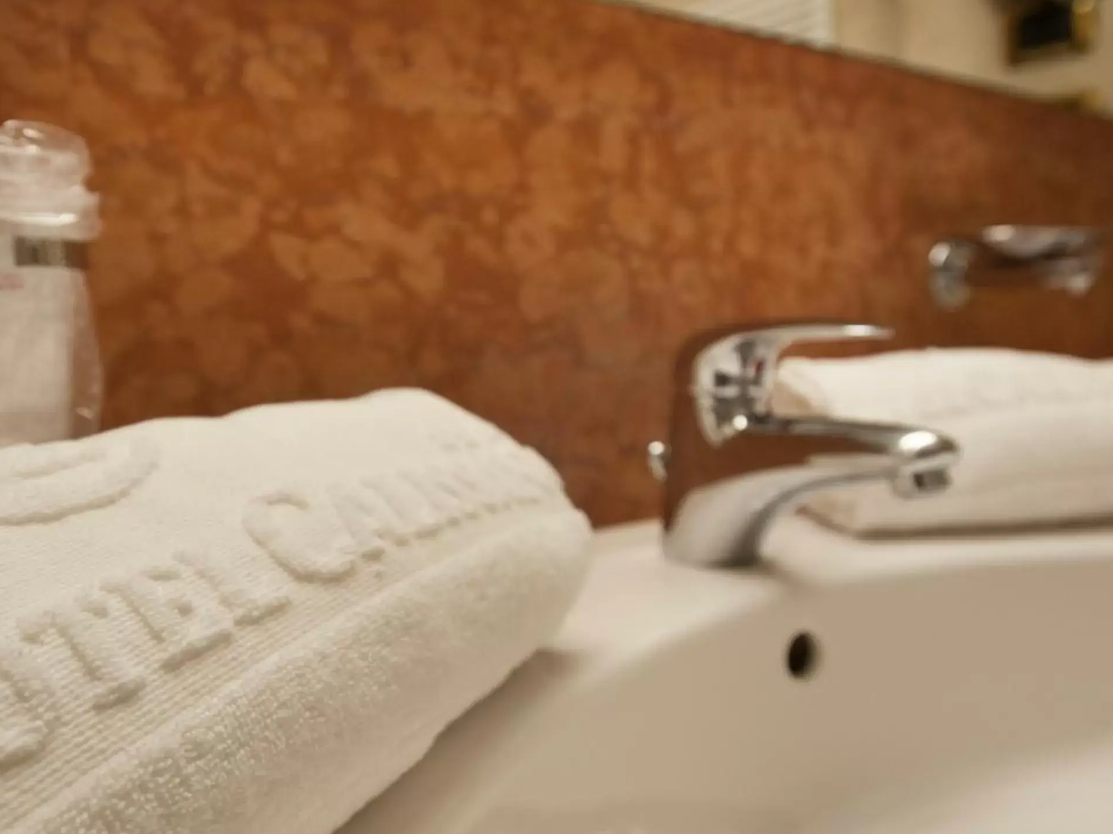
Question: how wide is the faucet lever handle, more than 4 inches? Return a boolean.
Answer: False

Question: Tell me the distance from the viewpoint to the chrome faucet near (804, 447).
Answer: Close to 20.0 inches.

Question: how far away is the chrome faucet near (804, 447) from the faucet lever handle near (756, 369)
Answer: Close to 1.7 inches.

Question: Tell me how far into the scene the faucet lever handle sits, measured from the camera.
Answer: Roughly 20.5 inches from the viewpoint.

